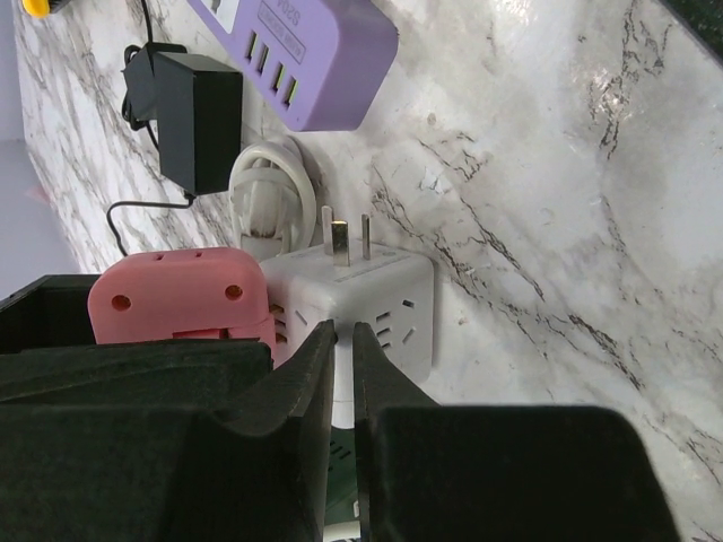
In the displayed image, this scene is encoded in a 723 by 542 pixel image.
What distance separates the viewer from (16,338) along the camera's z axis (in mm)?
143

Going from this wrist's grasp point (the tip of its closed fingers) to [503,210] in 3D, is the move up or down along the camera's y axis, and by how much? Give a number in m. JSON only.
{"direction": "up", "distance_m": 0.042}

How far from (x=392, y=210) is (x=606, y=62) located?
9.6 cm

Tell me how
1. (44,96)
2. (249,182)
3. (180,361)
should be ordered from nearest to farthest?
(180,361) → (249,182) → (44,96)

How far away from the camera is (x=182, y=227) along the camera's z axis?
0.362 meters

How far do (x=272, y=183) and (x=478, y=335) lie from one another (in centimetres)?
11.3

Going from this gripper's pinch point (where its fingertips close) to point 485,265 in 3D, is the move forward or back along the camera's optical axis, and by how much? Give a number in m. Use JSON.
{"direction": "forward", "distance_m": 0.020}

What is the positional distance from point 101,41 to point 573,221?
42.5 cm

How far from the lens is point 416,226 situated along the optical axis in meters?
0.188

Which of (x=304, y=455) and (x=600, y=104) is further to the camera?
(x=600, y=104)

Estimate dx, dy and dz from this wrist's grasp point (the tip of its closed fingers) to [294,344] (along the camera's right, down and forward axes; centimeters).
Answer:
(-2.0, 0.7, 1.9)

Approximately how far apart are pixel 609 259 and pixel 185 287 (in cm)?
13.6

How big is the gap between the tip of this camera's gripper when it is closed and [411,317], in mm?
37

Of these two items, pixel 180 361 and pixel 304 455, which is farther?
pixel 180 361

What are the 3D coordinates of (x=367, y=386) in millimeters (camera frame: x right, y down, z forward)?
(0, 22, 90)

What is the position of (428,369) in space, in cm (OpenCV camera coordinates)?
(2.8, 4.1, 19.6)

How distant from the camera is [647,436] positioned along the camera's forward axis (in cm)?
14.2

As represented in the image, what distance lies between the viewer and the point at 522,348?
0.547 feet

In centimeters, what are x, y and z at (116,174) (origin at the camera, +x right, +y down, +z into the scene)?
(-25.0, -10.3, 44.2)

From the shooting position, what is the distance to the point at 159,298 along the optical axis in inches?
5.74

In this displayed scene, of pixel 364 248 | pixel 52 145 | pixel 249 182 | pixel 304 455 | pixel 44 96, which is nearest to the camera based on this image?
pixel 304 455

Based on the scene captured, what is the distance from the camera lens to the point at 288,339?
0.172m

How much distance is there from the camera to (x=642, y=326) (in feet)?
0.444

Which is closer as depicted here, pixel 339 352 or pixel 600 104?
pixel 600 104

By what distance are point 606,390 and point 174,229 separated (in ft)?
1.121

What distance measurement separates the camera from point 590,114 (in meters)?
0.130

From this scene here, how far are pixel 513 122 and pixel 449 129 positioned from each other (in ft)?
0.084
